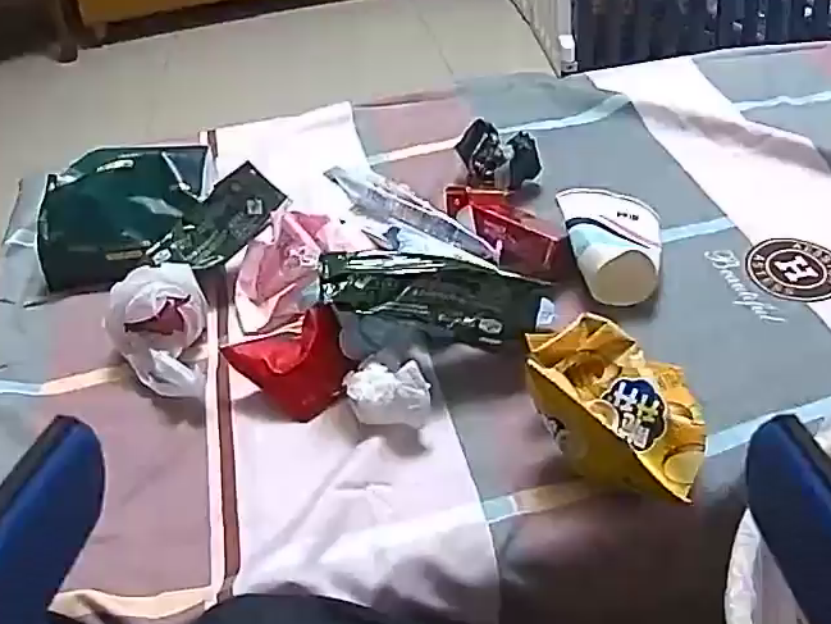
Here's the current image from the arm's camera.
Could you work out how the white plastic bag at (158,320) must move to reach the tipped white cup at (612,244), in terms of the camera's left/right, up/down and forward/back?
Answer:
right 30.9 cm / up 5.0 cm / forward 3.2 cm
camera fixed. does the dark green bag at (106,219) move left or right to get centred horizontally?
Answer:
right
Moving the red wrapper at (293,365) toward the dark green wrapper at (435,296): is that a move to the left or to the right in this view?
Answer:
right
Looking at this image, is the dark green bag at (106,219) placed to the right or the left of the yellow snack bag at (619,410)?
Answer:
left
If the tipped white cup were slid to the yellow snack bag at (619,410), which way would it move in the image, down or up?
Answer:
down
